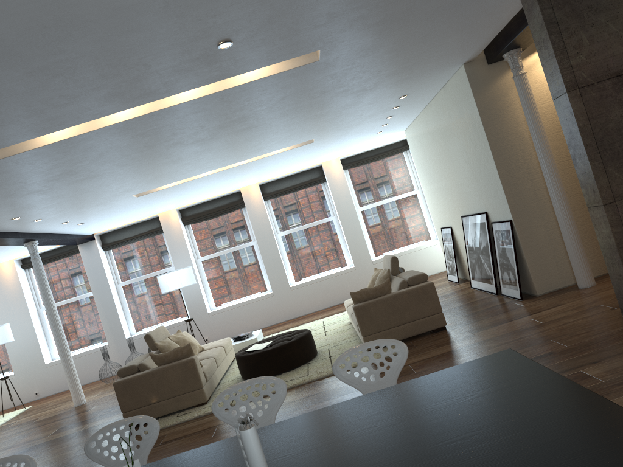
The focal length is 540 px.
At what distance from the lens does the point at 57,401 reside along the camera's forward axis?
34.2 feet

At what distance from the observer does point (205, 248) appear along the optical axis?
11.9 m

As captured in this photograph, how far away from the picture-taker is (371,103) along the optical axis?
7.25 metres

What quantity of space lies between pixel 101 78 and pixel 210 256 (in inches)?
327

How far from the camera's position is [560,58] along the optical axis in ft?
15.0

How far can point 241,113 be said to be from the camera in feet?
18.8

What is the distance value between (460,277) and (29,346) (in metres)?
9.03

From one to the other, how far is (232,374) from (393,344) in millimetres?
5059

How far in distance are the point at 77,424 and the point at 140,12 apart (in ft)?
21.2

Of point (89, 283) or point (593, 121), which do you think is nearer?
point (593, 121)

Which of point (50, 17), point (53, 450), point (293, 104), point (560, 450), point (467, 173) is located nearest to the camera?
point (560, 450)

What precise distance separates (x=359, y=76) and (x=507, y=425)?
4.67 meters

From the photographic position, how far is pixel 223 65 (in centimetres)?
424

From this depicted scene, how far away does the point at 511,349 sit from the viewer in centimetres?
245

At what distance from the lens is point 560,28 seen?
4.58 metres

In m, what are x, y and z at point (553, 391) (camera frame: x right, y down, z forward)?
(0.83, 0.54, 1.86)

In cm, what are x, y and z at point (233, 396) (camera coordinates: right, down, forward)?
(-43, 90, 298)

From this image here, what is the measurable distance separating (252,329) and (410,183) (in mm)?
4707

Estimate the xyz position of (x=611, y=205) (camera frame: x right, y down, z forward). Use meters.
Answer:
(2.53, -0.24, 4.56)

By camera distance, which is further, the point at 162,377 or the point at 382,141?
the point at 382,141

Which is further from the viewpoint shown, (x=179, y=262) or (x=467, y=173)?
(x=179, y=262)

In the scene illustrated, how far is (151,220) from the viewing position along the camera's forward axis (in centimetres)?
1185

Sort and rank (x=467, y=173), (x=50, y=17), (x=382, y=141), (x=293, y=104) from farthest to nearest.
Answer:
(x=382, y=141) > (x=467, y=173) > (x=293, y=104) > (x=50, y=17)
